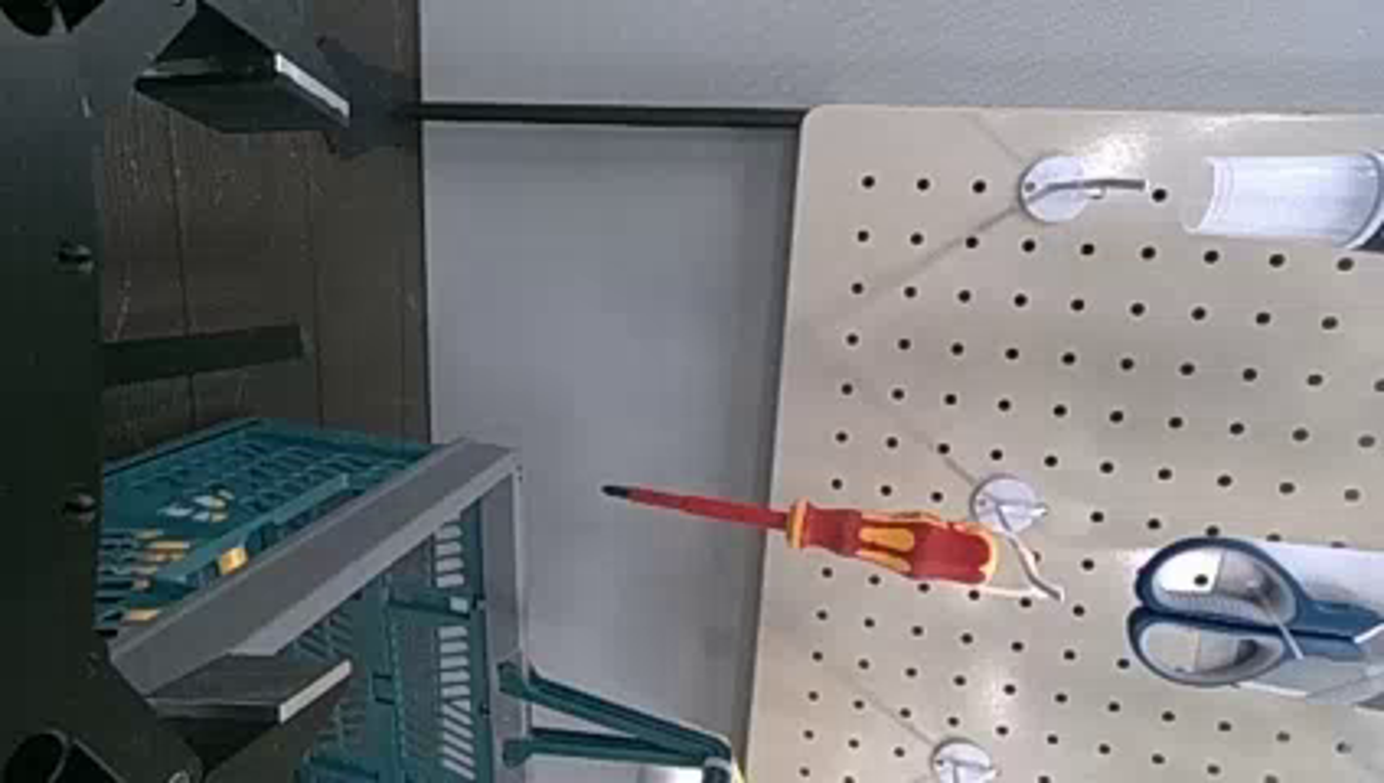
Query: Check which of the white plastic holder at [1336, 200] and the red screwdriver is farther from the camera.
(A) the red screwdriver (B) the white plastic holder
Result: A
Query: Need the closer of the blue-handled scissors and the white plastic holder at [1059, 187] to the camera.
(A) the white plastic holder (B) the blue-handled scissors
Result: B
